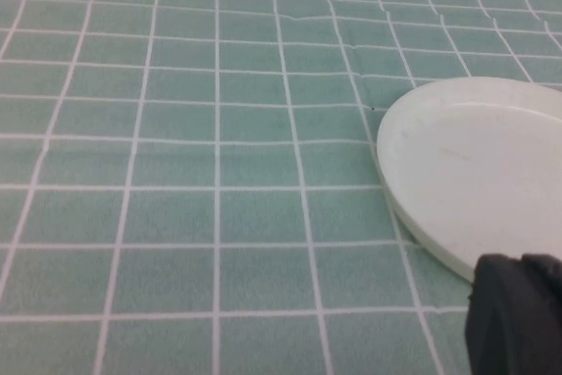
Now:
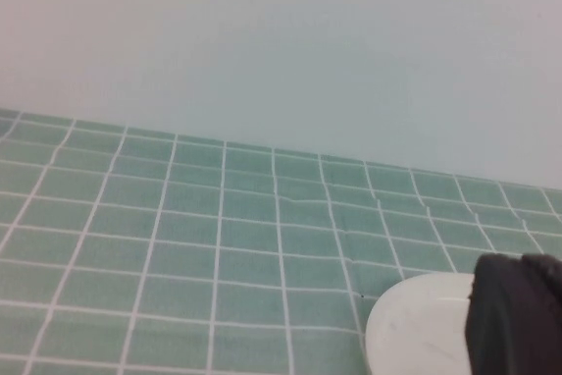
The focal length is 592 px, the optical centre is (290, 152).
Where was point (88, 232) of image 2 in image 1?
[78, 62]
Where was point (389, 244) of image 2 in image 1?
[400, 56]
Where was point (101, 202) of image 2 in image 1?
[87, 32]
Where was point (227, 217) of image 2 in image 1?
[224, 39]
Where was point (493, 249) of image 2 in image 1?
[511, 55]
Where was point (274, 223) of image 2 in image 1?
[275, 42]
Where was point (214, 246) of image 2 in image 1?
[213, 70]
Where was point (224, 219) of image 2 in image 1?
[221, 42]
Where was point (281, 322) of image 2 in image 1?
[289, 138]
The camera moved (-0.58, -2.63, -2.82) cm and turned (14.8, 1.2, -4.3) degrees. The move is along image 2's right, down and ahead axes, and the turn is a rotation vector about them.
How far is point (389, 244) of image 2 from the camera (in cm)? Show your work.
Same point in image 1: (400, 56)
Lens distortion: small
Without the rotation = (400, 56) rotated by (-14.8, -1.2, 4.3) degrees = (388, 218)
Shift in y = 218 - 244 = -26 px
Pixels from centre = 218 - 152 = 66 px
Depth = (focal length * move down - pixels from centre * move ahead) / shift = (592 * (-2.63) - 66 * (-2.82)) / (-26) = (-1556.96 - (-186.12)) / (-26) = -1370.84 / (-26) = 52.7 cm
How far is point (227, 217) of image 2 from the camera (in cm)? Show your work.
Same point in image 1: (224, 39)
Lens distortion: small
Without the rotation = (224, 39) rotated by (-14.8, -1.2, 4.3) degrees = (215, 188)
Shift in y = 188 - 217 = -29 px
Pixels from centre = 188 - 152 = 36 px
Depth = (focal length * move down - pixels from centre * move ahead) / shift = (592 * (-2.63) - 36 * (-2.82)) / (-29) = (-1556.96 - (-101.52)) / (-29) = -1455.44 / (-29) = 50.2 cm
